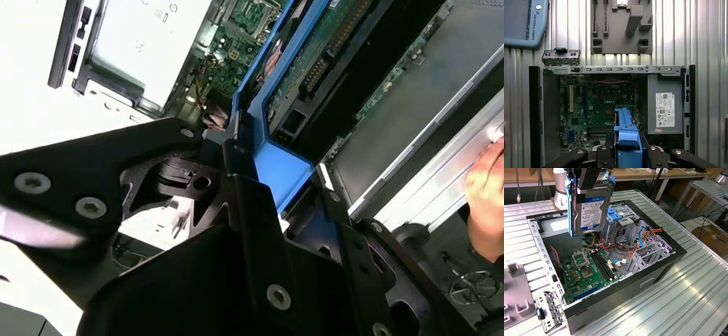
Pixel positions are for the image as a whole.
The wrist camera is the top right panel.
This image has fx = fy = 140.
Please identify which of the grey power supply near (665,108) and the grey fixture plate near (621,26) is nearest the camera. the grey power supply
Work out which of the blue carrier near (626,136) and the motherboard near (598,108) is closer to the camera. the blue carrier
how far is it the grey fixture plate near (621,26) to the surface at (529,144)
(in centimeters) approx. 50.7cm
How far into the scene is the surface at (530,91), counting from the camera? (in centimeters) approx. 29.3cm
How far away from the viewer does the surface at (700,68) sit? (in centimeters) approx. 46.8cm
